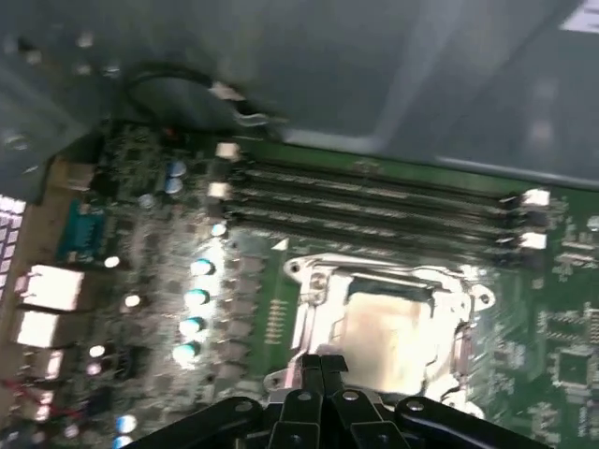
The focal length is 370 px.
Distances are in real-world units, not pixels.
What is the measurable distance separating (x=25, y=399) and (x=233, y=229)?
0.403 feet

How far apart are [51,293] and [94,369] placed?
4.2 centimetres

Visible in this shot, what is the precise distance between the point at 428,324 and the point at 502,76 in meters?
0.111

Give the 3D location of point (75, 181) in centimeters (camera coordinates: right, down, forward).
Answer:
(-10.5, -2.3, 17.3)

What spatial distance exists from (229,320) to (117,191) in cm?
9.2

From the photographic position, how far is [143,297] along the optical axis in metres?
0.189

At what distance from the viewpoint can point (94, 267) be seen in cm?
18.5

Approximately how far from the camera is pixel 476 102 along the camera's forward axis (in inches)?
5.24

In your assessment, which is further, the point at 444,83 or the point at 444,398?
the point at 444,398

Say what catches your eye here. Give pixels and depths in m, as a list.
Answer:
- cpu (394, 331): 0.175 m
- motherboard (553, 309): 0.182 m

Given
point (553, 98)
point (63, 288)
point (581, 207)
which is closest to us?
point (553, 98)

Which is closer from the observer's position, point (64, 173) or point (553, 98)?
point (553, 98)

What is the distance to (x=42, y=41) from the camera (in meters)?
0.118

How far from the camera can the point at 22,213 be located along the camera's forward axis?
158 mm

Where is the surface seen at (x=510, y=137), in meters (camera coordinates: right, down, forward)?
(0.089, -0.039, 0.154)

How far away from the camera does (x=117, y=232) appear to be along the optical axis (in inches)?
7.67

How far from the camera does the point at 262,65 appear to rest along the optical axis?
0.449ft

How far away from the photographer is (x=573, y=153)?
0.521 feet
